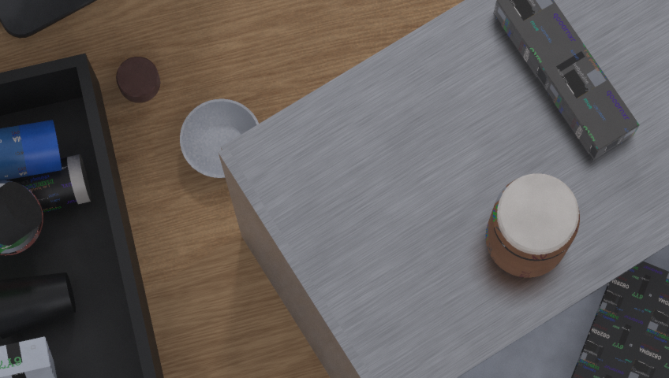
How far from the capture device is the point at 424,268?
1.748 metres

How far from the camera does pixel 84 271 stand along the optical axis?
7.078 feet

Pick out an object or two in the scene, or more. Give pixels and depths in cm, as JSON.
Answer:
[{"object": "cylinder", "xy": [138, 79], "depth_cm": 218.5}, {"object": "jar", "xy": [532, 225], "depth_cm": 163.8}]

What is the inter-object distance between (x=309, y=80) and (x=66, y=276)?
14.98 inches

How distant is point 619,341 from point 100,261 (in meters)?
0.660

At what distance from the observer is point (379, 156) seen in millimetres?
1774

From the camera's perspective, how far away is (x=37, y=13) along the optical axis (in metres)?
2.225

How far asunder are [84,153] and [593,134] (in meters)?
0.716

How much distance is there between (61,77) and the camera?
2119mm

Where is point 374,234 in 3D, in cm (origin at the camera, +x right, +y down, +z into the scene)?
(3.9, 4.4, 175.6)

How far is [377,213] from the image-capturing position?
1.761 meters

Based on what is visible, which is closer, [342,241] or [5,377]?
[342,241]

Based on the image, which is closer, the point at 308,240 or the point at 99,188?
the point at 308,240

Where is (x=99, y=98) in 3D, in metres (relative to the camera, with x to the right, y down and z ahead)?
(-0.279, -0.107, 2.144)

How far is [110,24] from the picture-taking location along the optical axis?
223.2 cm

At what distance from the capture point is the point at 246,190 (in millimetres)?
1767

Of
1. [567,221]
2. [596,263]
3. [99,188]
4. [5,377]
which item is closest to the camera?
[567,221]

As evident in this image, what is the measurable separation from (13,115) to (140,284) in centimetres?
27.7
